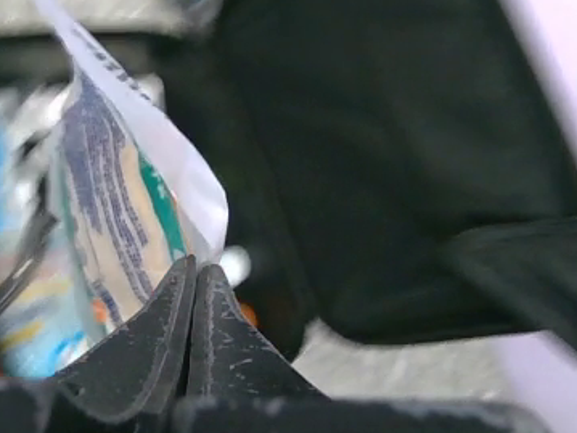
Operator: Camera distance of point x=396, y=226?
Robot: 15.9 inches
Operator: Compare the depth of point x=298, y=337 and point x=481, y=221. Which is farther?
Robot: point x=298, y=337
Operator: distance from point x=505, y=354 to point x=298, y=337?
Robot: 17.5 inches
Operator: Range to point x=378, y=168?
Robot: 15.9 inches
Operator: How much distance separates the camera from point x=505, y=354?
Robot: 31.9 inches
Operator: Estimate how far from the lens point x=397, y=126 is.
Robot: 15.3 inches
